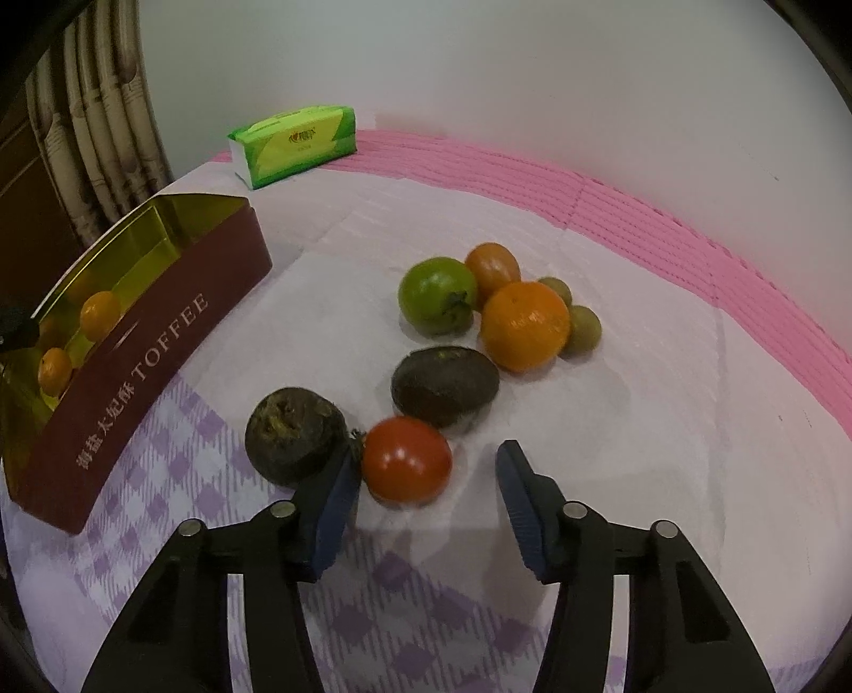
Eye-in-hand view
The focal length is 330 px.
width across the green tomato @ (437,296): 3.6 cm
nearest pick (the small orange tomato @ (493,267), the red tomato @ (408,459)): The red tomato
the dark fruit @ (293,435) camera range: 10.3 cm
